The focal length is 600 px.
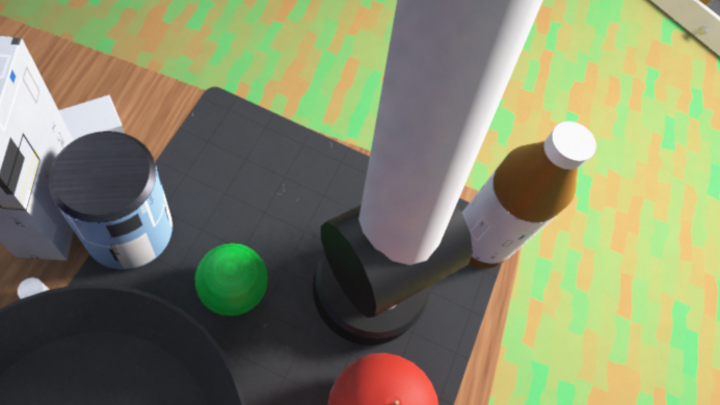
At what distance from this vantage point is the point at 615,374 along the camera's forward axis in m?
1.45

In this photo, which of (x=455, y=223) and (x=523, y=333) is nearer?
(x=455, y=223)

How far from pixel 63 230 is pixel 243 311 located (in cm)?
16.4

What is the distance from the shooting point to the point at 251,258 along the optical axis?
0.47 metres

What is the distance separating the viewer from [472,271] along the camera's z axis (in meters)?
0.55

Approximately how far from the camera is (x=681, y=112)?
1.83 meters

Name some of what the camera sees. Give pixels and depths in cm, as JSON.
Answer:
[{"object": "ball", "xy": [231, 279], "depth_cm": 45.6}, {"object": "can", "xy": [112, 198], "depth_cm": 41.1}]

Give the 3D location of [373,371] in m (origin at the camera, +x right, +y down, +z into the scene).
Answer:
(0.009, 0.120, 0.433)

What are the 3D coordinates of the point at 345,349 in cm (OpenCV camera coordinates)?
(-1.3, 12.3, 50.5)

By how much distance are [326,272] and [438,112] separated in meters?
0.26

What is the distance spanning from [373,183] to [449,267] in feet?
0.35

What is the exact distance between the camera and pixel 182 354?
46.9 centimetres

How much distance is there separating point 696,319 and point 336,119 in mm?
1039

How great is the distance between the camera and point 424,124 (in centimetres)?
27.6

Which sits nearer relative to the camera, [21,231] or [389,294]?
[389,294]

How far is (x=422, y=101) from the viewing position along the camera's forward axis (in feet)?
0.87

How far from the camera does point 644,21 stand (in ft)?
6.47
